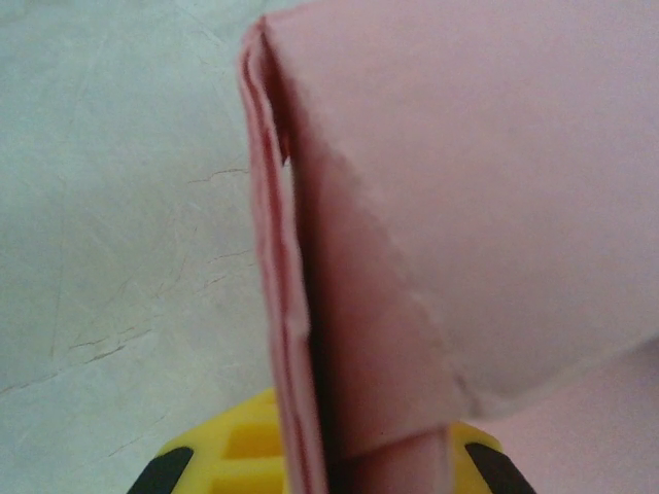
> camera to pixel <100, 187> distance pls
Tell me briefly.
10.8 cm from the camera.
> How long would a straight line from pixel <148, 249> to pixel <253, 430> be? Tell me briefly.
I'd say 6.8 cm.
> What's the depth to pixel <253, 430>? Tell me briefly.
Maybe 7.0 cm.
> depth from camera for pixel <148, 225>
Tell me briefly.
The camera is 11.6 cm from pixel <148, 225>.
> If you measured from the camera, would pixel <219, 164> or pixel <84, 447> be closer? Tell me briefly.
That's pixel <84, 447>.
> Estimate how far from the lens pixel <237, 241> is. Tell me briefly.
I'd say 13.5 cm.
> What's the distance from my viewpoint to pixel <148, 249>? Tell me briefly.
The depth is 11.6 cm.
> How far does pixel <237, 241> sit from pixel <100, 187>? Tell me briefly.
4.3 cm
